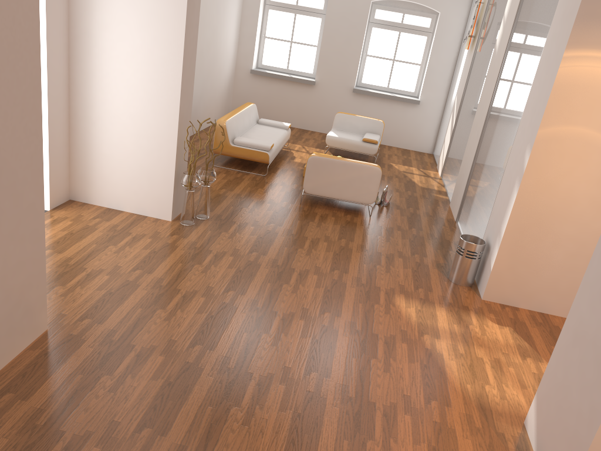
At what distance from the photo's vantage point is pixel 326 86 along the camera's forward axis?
10466 millimetres

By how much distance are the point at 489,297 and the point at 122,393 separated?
3.35 metres

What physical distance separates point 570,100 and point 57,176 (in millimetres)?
4704

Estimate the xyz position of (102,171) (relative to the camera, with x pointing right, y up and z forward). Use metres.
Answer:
(-2.02, 0.55, 5.31)

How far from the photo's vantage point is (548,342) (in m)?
4.32

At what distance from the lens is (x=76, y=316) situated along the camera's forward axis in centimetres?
362

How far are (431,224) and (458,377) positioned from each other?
3.16 m

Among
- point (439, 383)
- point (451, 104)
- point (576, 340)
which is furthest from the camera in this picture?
point (451, 104)

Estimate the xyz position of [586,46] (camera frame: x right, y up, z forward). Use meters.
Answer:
(2.20, 1.37, 4.00)

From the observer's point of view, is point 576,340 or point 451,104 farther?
point 451,104

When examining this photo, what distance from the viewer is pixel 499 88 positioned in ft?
19.7

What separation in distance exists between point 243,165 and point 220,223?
2.31 meters

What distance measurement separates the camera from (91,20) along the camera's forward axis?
4.79 m

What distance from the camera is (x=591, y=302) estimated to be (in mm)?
2790

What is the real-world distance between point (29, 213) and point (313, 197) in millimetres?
4250

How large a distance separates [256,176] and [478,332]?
13.0 feet

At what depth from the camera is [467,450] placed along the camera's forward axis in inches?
119

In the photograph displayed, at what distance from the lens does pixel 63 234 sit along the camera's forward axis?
4722 millimetres

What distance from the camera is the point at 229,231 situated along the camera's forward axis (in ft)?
17.7

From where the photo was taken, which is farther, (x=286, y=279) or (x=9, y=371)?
(x=286, y=279)

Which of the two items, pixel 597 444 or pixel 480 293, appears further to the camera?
pixel 480 293

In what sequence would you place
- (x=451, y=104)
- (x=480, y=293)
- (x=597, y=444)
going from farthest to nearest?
(x=451, y=104) > (x=480, y=293) > (x=597, y=444)

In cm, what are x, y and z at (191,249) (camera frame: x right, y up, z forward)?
(-102, -23, 485)
